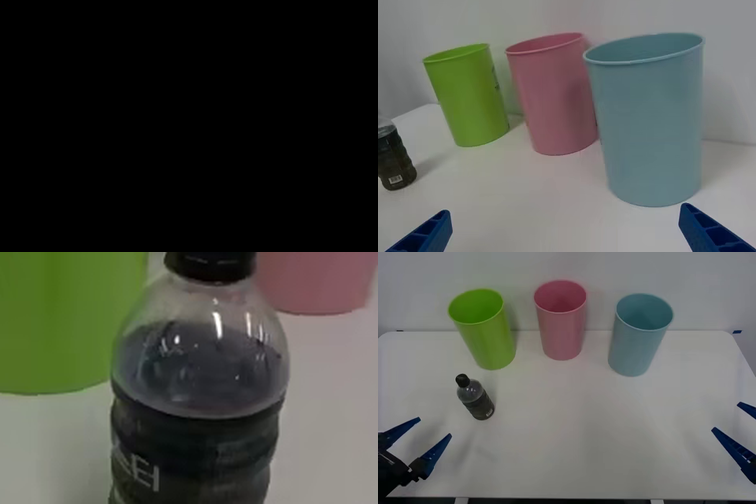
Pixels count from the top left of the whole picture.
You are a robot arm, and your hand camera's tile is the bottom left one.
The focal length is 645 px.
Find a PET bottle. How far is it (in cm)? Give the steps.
Location: (198, 422)
Endpoints: (111, 390), (279, 420)
Size in the image = sqrt((279 - 111)^2 + (420 - 390)^2) = 171 px
Physical size ≈ 6.4 cm
Distance = focal length * physical size / size in the image = 645 * 6.4 / 171 = 24.1 cm
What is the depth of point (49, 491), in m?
0.349
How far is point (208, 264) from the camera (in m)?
0.208
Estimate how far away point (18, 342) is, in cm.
39.6
